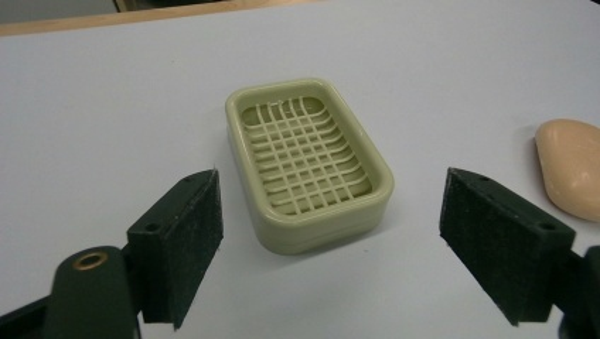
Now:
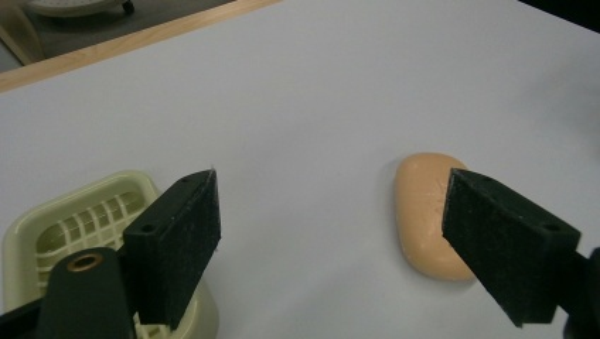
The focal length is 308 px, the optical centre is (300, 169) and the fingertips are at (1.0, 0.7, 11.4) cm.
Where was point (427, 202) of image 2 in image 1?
[577, 152]
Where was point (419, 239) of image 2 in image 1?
[571, 178]
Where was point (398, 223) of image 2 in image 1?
[543, 169]
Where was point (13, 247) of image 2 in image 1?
[232, 114]
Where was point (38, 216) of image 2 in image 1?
[247, 96]
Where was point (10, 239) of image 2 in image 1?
[229, 108]
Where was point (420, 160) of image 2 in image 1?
[560, 124]
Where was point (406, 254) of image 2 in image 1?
[552, 194]
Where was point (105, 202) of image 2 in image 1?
[291, 100]
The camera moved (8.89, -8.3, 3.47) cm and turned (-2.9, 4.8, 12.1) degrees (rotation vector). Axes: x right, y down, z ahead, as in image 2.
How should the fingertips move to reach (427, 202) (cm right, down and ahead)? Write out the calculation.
Match in image 1: (577, 152)
Lens distortion: small
With the camera's turn undone = (577, 152) rotated by (2.9, -4.8, -12.1) degrees = (525, 86)
Parallax in y = 86 − 202 = -116 px
Pixels from centre = 86 − 169 = -83 px
Depth = (focal length × move down − pixels from centre × move ahead) ÷ parallax = (308 × (-8.3) − (-83) × 3.47) ÷ (-116) = (-2556.4 − (-288.01)) ÷ (-116) = -2268.39 ÷ (-116) = 19.6 cm
Right of the camera = (x − centre x) × depth ÷ focal length = (427 − 300) × 19.6 ÷ 308 = 8.1 cm
Down from the camera = (y − centre y) × depth ÷ focal length = (202 − 169) × 19.6 ÷ 308 = 2.1 cm
From the fingertips = (right, down, depth) − fingertips = (8.1, 2.1, 19.6) − (1.0, 0.7, 11.4) = (7.1, 1.4, 8.2) cm
Between the fingers? no
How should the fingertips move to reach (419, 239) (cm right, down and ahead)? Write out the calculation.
Match in image 1: (571, 178)
Lens distortion: small
With the camera's turn undone = (571, 178) rotated by (2.9, -4.8, -12.1) degrees = (524, 112)
Parallax in y = 112 − 239 = -127 px
Pixels from centre = 112 − 169 = -57 px
Depth = (focal length × move down − pixels from centre × move ahead) ÷ parallax = (308 × (-8.3) − (-57) × 3.47) ÷ (-127) = (-2556.4 − (-197.79)) ÷ (-127) = -2358.61 ÷ (-127) = 18.6 cm
Right of the camera = (x − centre x) × depth ÷ focal length = (419 − 300) × 18.6 ÷ 308 = 7.2 cm
Down from the camera = (y − centre y) × depth ÷ focal length = (239 − 169) × 18.6 ÷ 308 = 4.2 cm
From the fingertips = (right, down, depth) − fingertips = (7.2, 4.2, 18.6) − (1.0, 0.7, 11.4) = (6.2, 3.5, 7.2) cm
Between the fingers? no
